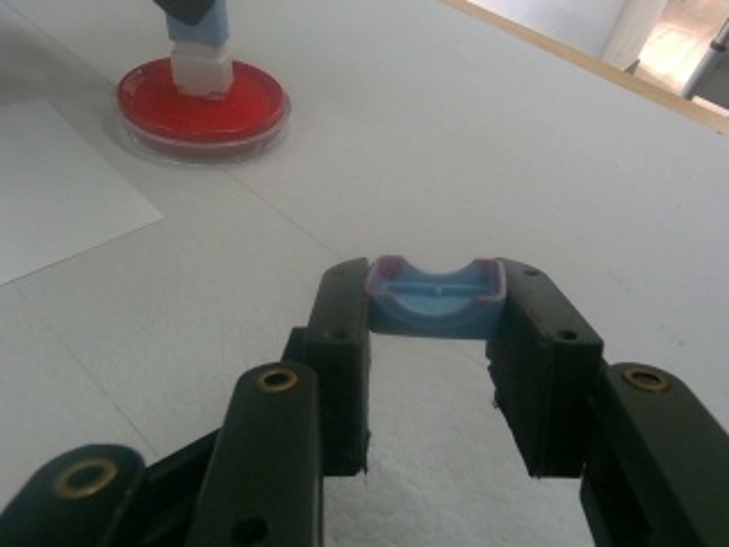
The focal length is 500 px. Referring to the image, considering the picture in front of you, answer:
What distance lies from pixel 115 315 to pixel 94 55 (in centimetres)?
18.5

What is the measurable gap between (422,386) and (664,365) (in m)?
0.10

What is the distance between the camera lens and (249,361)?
158 mm

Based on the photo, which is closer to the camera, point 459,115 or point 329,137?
point 329,137

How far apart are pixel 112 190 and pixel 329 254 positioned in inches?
3.60

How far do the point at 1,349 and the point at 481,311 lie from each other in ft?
0.47

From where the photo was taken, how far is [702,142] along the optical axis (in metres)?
0.32

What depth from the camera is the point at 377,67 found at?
1.047 ft

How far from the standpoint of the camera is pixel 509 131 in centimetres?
28.8

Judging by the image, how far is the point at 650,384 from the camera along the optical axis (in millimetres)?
64

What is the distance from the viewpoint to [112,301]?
0.547 ft

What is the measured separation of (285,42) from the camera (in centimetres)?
32.4

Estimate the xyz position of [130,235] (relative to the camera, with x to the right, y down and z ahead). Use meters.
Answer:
(-0.087, -0.014, 0.188)

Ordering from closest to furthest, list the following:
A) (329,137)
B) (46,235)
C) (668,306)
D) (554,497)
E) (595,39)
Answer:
(554,497) → (46,235) → (668,306) → (329,137) → (595,39)

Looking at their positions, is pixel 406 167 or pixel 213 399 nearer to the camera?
pixel 213 399

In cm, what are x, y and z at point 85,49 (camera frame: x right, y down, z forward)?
(-15.3, -12.4, 27.8)

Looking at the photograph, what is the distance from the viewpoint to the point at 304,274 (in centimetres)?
18.7
